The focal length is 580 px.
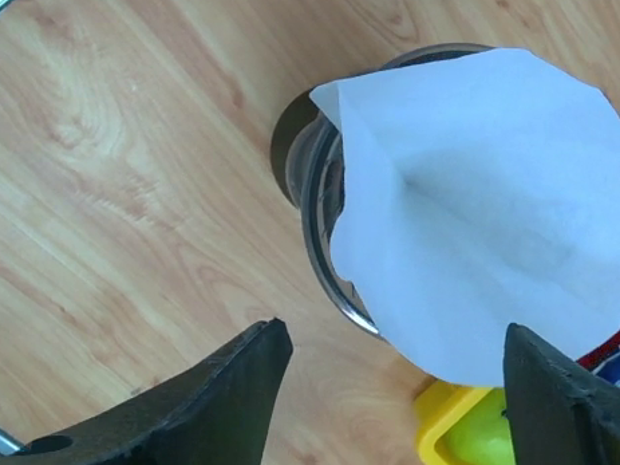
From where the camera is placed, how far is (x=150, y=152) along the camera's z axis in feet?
1.236

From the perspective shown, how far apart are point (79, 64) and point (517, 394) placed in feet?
1.055

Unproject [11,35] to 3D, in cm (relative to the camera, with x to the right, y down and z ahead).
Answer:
(-16.3, -10.9, 35.3)

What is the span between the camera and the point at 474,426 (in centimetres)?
38.8

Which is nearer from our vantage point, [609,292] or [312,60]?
[609,292]

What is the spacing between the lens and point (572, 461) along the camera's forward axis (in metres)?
0.089

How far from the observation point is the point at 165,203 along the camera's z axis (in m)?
0.385

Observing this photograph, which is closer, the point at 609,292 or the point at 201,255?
the point at 609,292

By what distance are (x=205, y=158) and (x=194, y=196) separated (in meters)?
0.025

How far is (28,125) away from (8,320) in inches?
4.79

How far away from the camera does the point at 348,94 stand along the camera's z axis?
0.481 feet

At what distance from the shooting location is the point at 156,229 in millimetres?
387

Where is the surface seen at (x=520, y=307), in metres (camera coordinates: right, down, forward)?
(0.074, 0.026, 0.195)

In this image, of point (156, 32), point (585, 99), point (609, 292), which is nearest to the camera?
point (585, 99)

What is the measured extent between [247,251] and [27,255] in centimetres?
13.1

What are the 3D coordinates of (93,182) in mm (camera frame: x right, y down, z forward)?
(-130, -29, 376)

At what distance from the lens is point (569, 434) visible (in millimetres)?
90

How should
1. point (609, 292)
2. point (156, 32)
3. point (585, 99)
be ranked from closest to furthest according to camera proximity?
1. point (585, 99)
2. point (609, 292)
3. point (156, 32)

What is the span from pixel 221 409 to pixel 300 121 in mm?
279

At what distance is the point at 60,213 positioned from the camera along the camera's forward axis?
0.377 meters

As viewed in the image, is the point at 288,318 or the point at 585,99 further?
the point at 288,318

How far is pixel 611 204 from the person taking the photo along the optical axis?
17.3 centimetres
